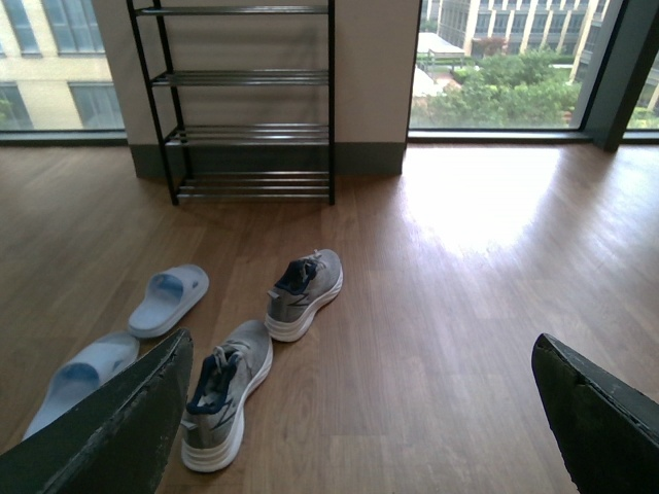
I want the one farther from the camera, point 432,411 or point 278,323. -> Point 278,323.
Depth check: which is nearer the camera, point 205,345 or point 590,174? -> Point 205,345.
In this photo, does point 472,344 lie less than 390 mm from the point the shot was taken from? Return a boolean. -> False
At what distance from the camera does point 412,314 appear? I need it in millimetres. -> 847 mm.
